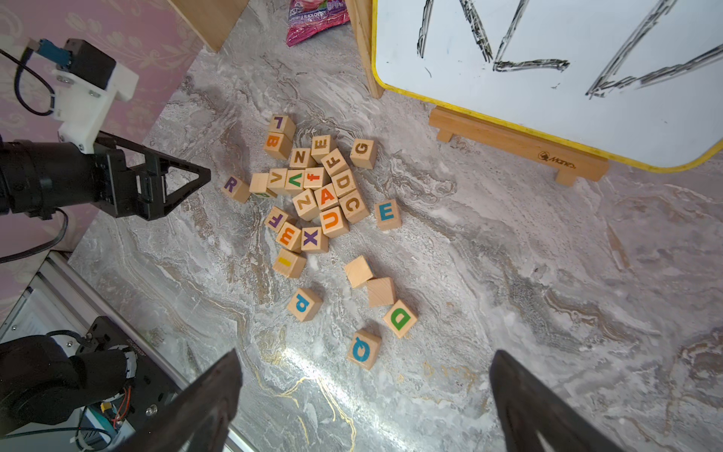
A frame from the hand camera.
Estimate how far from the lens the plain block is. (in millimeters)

305

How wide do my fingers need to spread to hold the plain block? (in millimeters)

33

